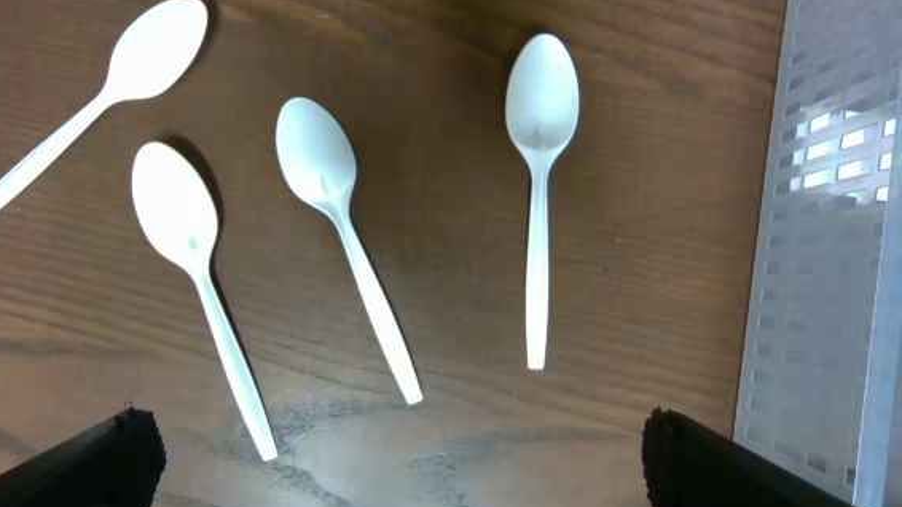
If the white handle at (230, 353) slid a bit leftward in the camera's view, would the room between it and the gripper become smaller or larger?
Larger.

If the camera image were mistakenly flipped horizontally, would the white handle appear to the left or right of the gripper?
Right.

